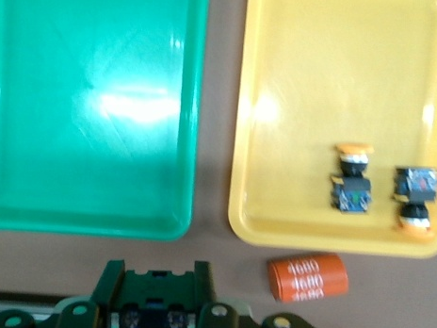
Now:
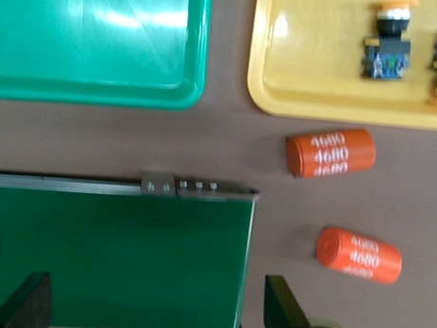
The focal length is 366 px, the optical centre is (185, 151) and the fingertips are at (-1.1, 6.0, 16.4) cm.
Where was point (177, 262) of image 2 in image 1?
out of view
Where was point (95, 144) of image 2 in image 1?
[94, 270]
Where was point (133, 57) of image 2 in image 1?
[129, 191]
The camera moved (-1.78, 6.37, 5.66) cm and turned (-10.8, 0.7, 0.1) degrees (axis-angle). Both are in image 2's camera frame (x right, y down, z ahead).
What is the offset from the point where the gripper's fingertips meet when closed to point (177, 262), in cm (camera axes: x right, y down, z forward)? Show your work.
Same point in image 1: out of view, so can't triangulate
Depth by eye ~ 36.2 cm
Right of the camera = (x - centre x) * depth / focal length = (177 - 185) * 36.2 / 366 = -0.8 cm
Down from the camera = (y - centre y) * depth / focal length = (262 - 151) * 36.2 / 366 = 11.0 cm
Offset = (right, down, depth) - fingertips = (-0.8, 11.0, 36.2) - (-1.1, 6.0, 16.4) = (0.3, 5.0, 19.8) cm
If I closed now, would that point be between the fingertips? no
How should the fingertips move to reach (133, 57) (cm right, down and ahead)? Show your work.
Same point in image 1: (129, 191)
Lens distortion: small
Without the rotation = (129, 191) rotated by (10.8, -0.7, -0.1) degrees = (125, 122)
Disparity in y = 122 - 57 = 65 px
Pixels from centre = 122 - 151 = -29 px
Depth = (focal length * move down - pixels from centre * move ahead) / disparity = (366 * 6.37 - (-29) * 5.66) / 65 = (2331.42 - (-164.14)) / 65 = 2495.56 / 65 = 38.4 cm
Right of the camera = (x - centre x) * depth / focal length = (133 - 185) * 38.4 / 366 = -5.5 cm
Down from the camera = (y - centre y) * depth / focal length = (57 - 151) * 38.4 / 366 = -9.9 cm
Offset = (right, down, depth) - fingertips = (-5.5, -9.9, 38.4) - (-1.1, 6.0, 16.4) = (-4.4, -15.9, 22.0) cm
If I closed now, would that point be between the fingertips? no
